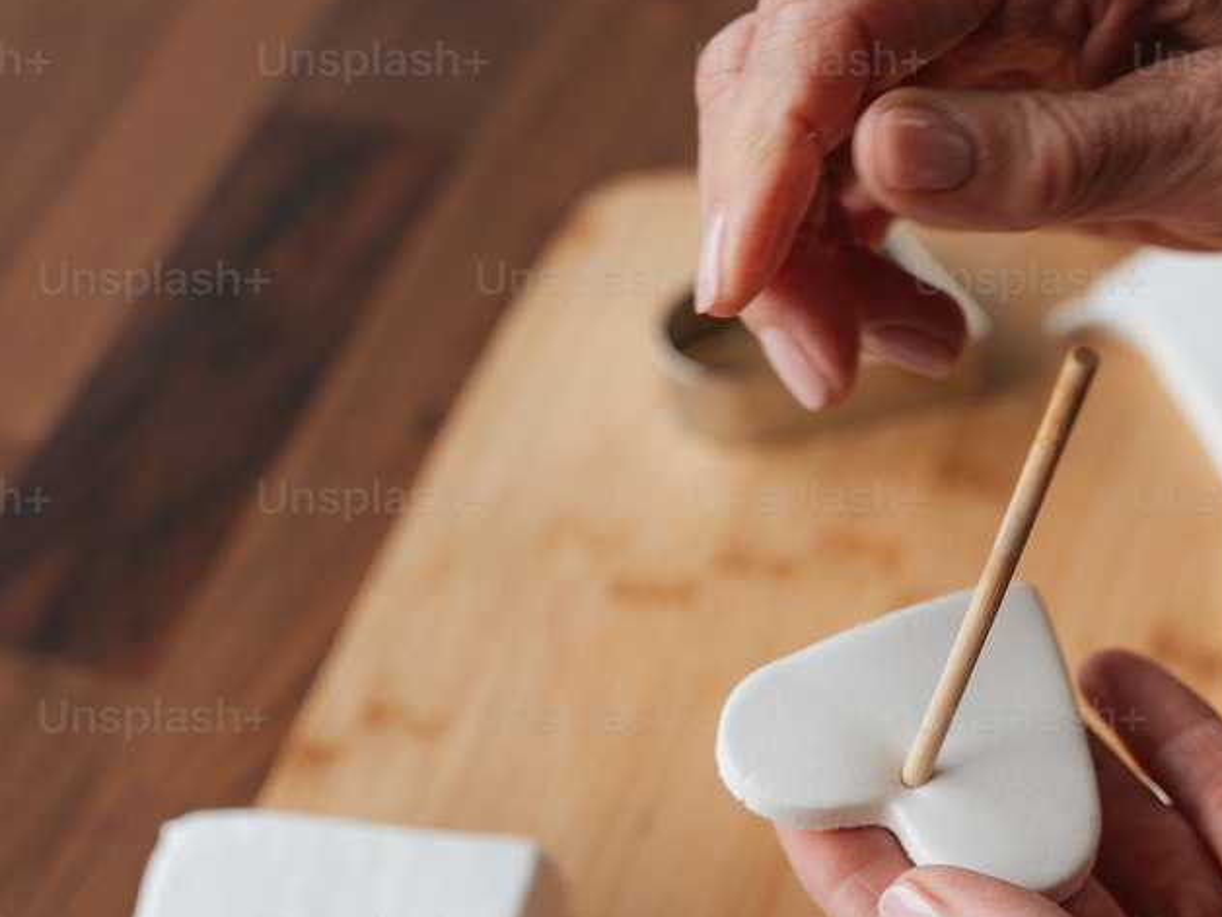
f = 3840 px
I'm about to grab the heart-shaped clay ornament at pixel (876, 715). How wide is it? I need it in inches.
about 2.4 inches
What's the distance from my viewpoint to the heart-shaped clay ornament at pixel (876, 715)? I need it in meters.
about 0.623 meters
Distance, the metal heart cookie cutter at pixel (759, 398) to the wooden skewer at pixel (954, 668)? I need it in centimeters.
about 15.8 centimeters
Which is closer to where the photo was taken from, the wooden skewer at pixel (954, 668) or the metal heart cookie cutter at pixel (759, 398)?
the wooden skewer
